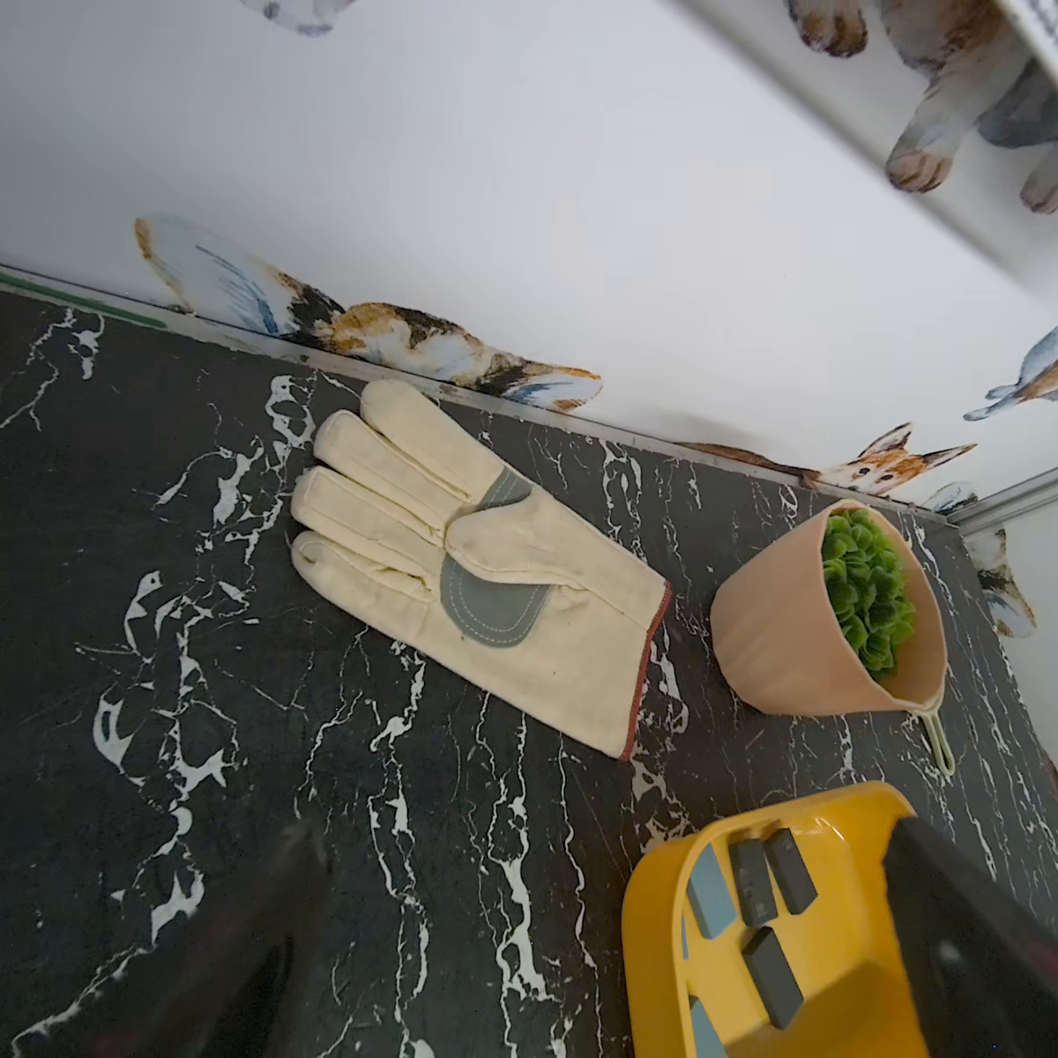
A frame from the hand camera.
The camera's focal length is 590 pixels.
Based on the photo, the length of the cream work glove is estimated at 0.242 meters.
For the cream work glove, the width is 0.126 meters.
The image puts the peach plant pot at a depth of 0.379 meters.
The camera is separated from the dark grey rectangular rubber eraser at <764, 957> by 0.369 meters.
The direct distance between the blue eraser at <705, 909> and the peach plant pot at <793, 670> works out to 0.145 meters.
